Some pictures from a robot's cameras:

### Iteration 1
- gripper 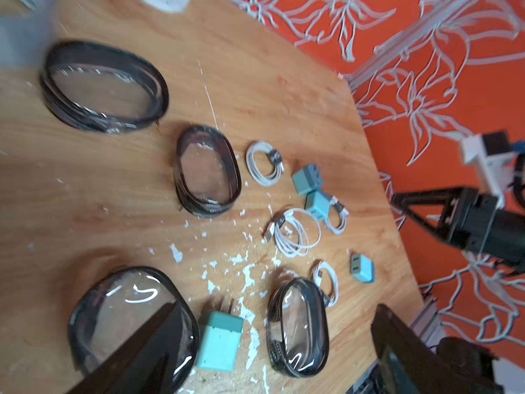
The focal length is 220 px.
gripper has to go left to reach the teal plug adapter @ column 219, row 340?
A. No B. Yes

B

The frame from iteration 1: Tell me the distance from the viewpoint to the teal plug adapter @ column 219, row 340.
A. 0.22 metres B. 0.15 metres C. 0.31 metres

A


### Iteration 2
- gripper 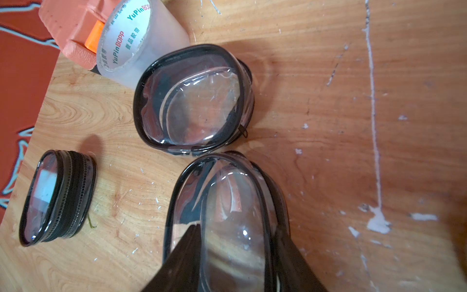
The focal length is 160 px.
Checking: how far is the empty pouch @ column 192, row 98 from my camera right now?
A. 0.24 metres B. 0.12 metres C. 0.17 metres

C


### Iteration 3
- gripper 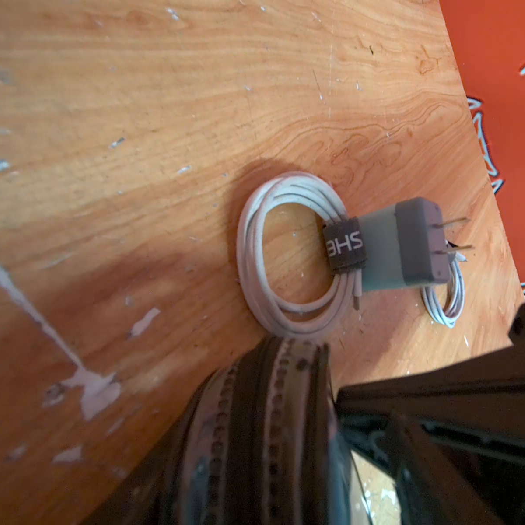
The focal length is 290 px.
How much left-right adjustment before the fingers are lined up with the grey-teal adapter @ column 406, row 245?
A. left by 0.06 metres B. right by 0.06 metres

B

